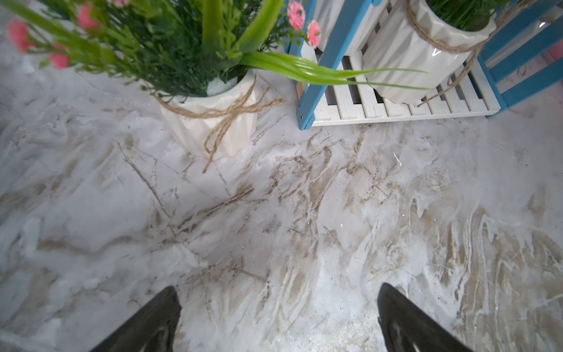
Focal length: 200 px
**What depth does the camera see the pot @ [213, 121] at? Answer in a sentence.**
The depth is 14.7 centimeters.

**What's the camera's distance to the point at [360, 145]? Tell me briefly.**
Close to 23.5 centimeters.

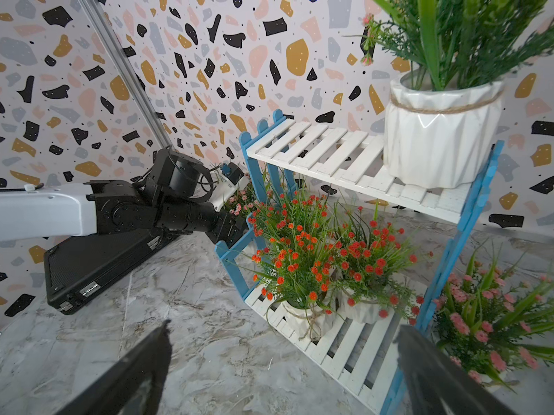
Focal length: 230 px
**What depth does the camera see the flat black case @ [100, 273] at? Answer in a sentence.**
The depth is 55.9 centimeters.

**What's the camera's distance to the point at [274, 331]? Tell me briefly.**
Close to 43.0 centimeters.

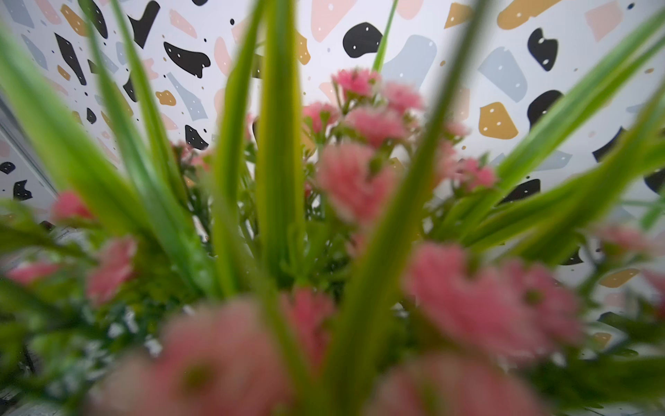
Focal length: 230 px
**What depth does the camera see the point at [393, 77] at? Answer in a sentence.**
The depth is 22.4 centimeters.

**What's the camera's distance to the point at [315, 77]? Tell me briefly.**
Close to 24.6 centimeters.

